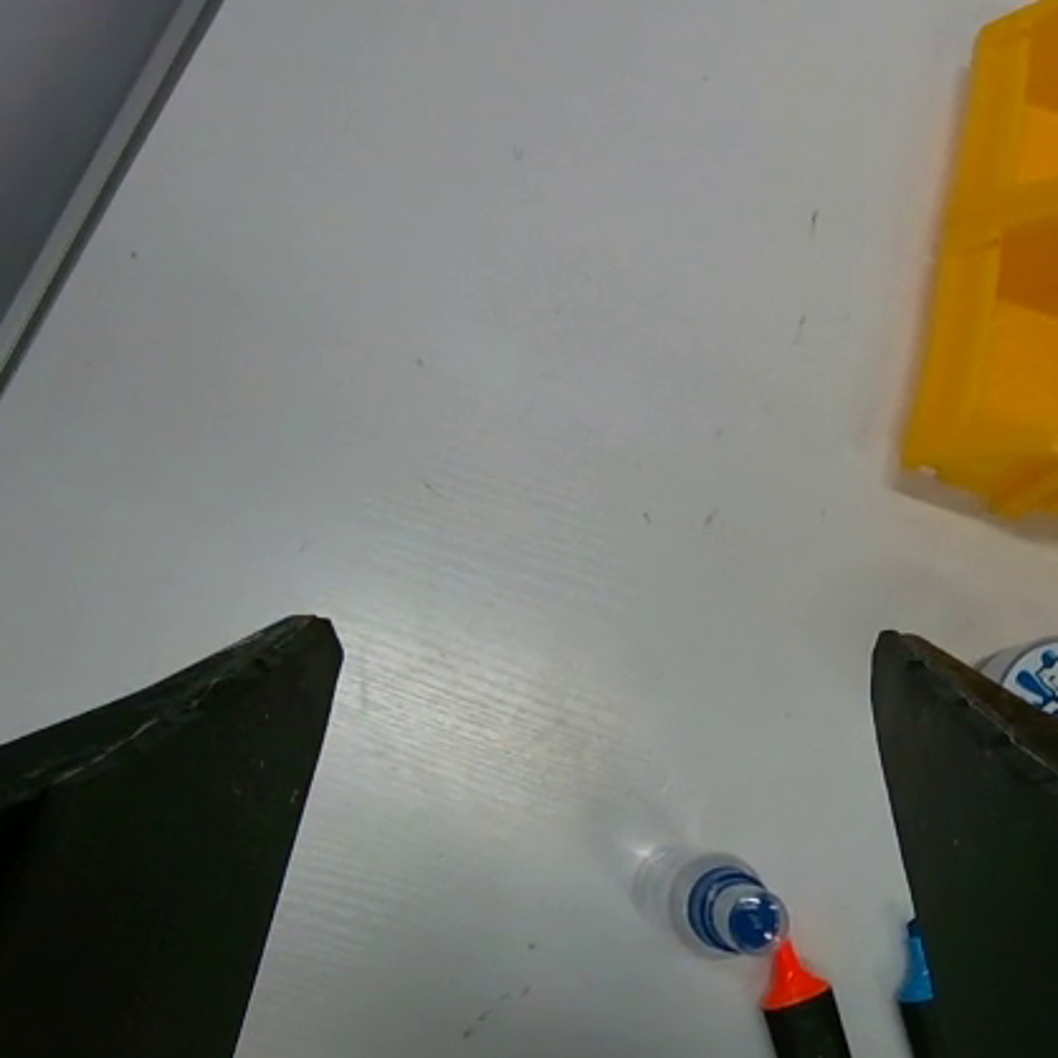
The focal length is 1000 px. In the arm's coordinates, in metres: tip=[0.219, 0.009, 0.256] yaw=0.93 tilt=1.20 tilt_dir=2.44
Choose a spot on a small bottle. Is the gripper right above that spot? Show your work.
Small bottle: at (707, 894)
Where the gripper would land: (526, 775)
Offset right in the image ≈ 0.048 m
Offset up in the image ≈ -0.040 m
Image right, in the arm's axes = (cos(yaw), sin(yaw)) = (cos(0.93), sin(0.93)) = (0.598, 0.802)
Image up, in the arm's axes = (-sin(yaw), cos(yaw)) = (-0.802, 0.598)
Move = offset right * image right + offset up * image up = 0.048 * (0.598, 0.802) + (-0.040) * (-0.802, 0.598) = (0.061, 0.015) m
New position = tip + move = (0.219, 0.009) + (0.061, 0.015) = (0.280, 0.024) m
Length of the move = sqrt(0.061^2 + 0.015^2) = 0.063 m
Lined up (within 0.02 m)? 0.063 >= 0.02, so no
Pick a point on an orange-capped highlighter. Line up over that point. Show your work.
Orange-capped highlighter: at (798, 1008)
Where the gripper would land: (526, 775)
Offset right in the image ≈ 0.102 m
Offset up in the image ≈ -0.082 m
Image right, in the arm's axes = (cos(yaw), sin(yaw)) = (cos(0.93), sin(0.93)) = (0.598, 0.802)
Image up, in the arm's axes = (-sin(yaw), cos(yaw)) = (-0.802, 0.598)
Move = offset right * image right + offset up * image up = 0.102 * (0.598, 0.802) + (-0.082) * (-0.802, 0.598) = (0.127, 0.033) m
New position = tip + move = (0.219, 0.009) + (0.127, 0.033) = (0.346, 0.042) m
Length of the move = sqrt(0.127^2 + 0.033^2) = 0.131 m
Lined up before the move (within 0.02 m)? 0.131 >= 0.02, so no
